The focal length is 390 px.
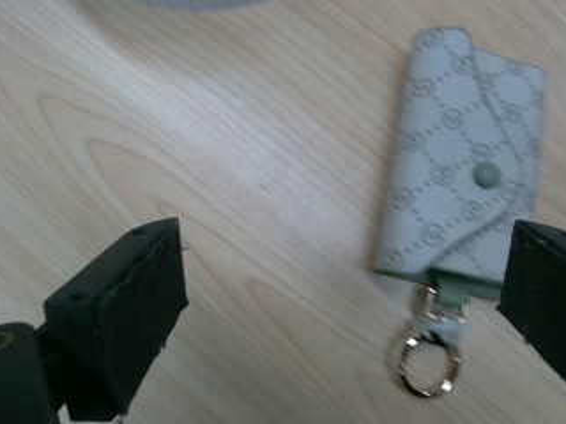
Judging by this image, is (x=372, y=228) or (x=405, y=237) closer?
(x=405, y=237)

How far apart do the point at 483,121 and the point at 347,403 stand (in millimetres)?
125

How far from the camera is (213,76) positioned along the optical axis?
6.79 inches

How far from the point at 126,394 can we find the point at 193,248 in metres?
0.093

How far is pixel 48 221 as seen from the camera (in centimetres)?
15.8

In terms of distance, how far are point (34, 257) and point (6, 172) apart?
0.121ft

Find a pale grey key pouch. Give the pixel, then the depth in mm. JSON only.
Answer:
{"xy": [457, 159], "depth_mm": 146}

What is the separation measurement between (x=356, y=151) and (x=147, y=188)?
0.297 ft

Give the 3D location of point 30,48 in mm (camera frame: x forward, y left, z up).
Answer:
(170, 107, 70)

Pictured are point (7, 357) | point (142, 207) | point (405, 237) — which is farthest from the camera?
point (142, 207)

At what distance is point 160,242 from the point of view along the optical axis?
8.2cm

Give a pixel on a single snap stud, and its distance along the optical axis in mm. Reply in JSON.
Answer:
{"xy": [487, 175], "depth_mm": 142}

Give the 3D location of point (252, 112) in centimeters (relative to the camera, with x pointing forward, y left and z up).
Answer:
(17.1, 1.3, 4.4)

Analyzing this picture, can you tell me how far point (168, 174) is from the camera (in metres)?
0.164

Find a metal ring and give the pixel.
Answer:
(427, 363)

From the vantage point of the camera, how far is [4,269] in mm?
154

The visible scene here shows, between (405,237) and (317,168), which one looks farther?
(317,168)

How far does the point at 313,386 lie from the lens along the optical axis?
15.2 centimetres

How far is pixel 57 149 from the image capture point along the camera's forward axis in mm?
163

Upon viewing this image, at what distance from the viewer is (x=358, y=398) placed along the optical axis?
0.152 m
